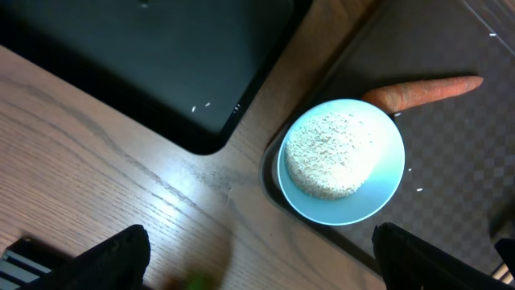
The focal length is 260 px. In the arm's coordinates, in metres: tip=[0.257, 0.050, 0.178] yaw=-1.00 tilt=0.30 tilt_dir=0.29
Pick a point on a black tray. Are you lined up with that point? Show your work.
Black tray: at (163, 56)
Going straight down, the gripper lands at: (243, 146)
Error right in the picture ≈ -0.079 m
Error up in the picture ≈ 0.091 m
Picture right, in the arm's axes = (cos(yaw), sin(yaw)) = (cos(-1.00), sin(-1.00)) = (0.540, -0.841)
Picture up, in the arm's axes = (-sin(yaw), cos(yaw)) = (0.841, 0.540)
Move = error right × picture right + error up × picture up = -0.079 × (0.540, -0.841) + 0.091 × (0.841, 0.540) = (0.034, 0.116) m
New position = tip + move = (0.257, 0.050) + (0.034, 0.116) = (0.291, 0.166) m
Length of the move = √(0.034² + 0.116²) = 0.121 m
Lined up (within 0.02 m)? 0.121 ≥ 0.02, so no
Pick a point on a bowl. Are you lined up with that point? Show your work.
Bowl: at (342, 212)
Going straight down, the gripper lands at: (243, 146)
Error right in the picture ≈ 0.099 m
Error up in the picture ≈ -0.060 m
Picture right, in the arm's axes = (cos(yaw), sin(yaw)) = (cos(-1.00), sin(-1.00)) = (0.540, -0.841)
Picture up, in the arm's axes = (-sin(yaw), cos(yaw)) = (0.841, 0.540)
Move = error right × picture right + error up × picture up = 0.099 × (0.540, -0.841) + (-0.060) × (0.841, 0.540) = (0.003, -0.116) m
New position = tip + move = (0.257, 0.050) + (0.003, -0.116) = (0.260, -0.066) m
Length of the move = √(0.003² + (-0.116)²) = 0.116 m
Lined up (within 0.02 m)? 0.116 ≥ 0.02, so no
